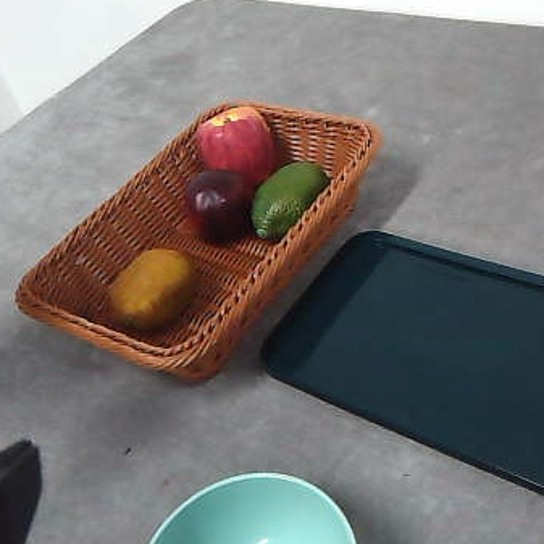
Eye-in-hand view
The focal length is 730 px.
Straight-line range from the fingertips to the dark teal rectangular tray located at (493, 362): 39.8 cm.
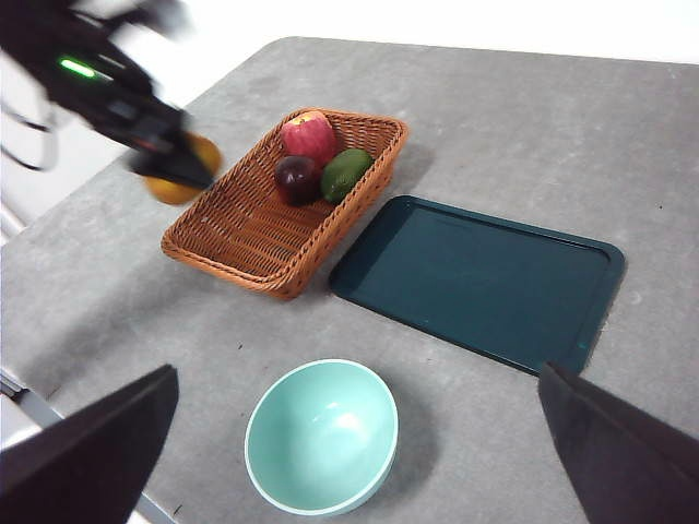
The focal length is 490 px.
Straight-line range from the fingertips to the dark tray located at (520, 294): 38.7 cm.
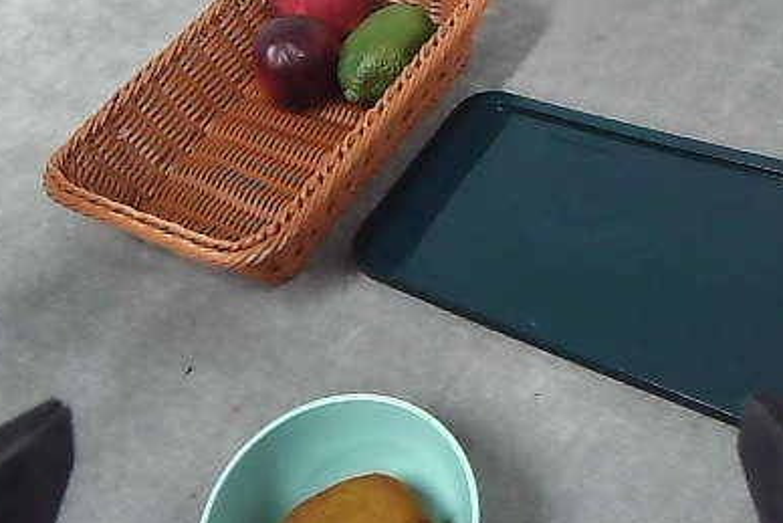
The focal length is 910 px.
Straight-line range from the fingertips to the dark tray located at (705, 271): 38.9 cm.
